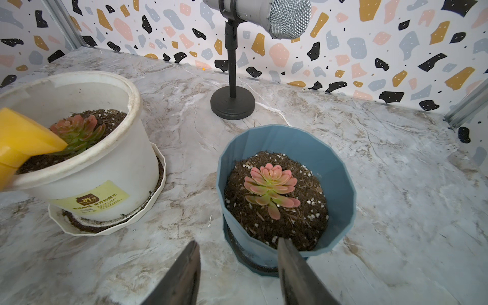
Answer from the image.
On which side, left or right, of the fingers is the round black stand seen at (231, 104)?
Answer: Left.
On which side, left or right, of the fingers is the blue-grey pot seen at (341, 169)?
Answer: Right.
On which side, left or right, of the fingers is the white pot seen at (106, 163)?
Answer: Left.
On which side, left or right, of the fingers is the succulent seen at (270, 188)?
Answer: Right.
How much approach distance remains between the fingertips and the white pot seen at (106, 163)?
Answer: Roughly 93 mm.
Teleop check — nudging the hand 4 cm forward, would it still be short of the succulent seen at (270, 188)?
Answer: Yep.
